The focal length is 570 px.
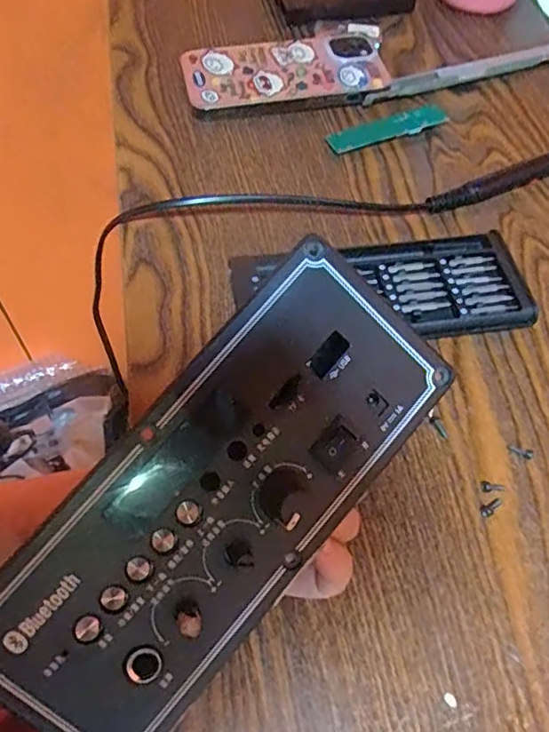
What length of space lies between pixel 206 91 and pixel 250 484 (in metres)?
0.30

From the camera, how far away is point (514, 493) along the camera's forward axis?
260 mm

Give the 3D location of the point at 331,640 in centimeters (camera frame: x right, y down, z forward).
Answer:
(2.3, 10.9, 22.6)

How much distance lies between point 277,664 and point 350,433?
109 mm

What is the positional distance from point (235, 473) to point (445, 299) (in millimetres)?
182

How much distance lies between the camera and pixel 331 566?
7.79 inches

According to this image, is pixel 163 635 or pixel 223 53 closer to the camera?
pixel 163 635

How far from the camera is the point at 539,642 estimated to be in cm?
22.8

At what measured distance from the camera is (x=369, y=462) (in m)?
0.17

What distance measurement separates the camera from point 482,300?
0.987 feet

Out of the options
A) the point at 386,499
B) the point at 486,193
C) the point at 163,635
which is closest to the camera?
the point at 163,635

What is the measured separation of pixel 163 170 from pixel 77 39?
296 mm

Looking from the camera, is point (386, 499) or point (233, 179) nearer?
point (386, 499)

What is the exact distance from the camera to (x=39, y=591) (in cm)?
15.2

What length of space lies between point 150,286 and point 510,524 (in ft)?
0.71

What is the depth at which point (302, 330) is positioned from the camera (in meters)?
0.17

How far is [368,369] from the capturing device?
0.17m

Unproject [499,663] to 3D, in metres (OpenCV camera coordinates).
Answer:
(0.088, 0.116, 0.223)

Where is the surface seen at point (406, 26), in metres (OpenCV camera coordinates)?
(0.103, -0.266, 0.447)

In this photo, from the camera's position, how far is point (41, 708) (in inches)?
6.07

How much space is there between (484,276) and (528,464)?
103 millimetres

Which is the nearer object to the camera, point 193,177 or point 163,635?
point 163,635

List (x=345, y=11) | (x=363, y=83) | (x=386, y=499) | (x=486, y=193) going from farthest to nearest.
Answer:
(x=345, y=11) > (x=363, y=83) > (x=486, y=193) > (x=386, y=499)
